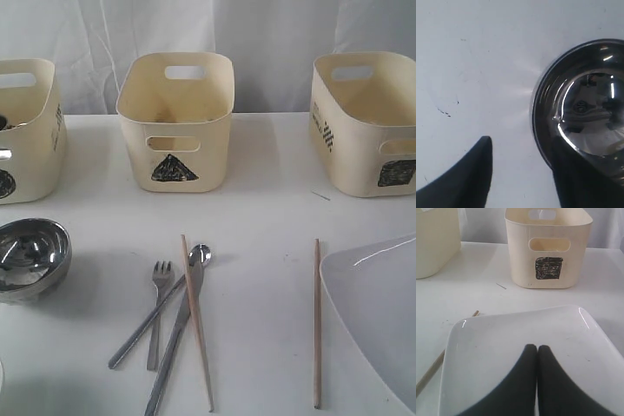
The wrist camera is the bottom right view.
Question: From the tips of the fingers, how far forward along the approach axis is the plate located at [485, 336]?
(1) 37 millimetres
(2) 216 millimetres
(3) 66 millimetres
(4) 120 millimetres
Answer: 2

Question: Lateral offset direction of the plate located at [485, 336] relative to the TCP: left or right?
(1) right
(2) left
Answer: 2

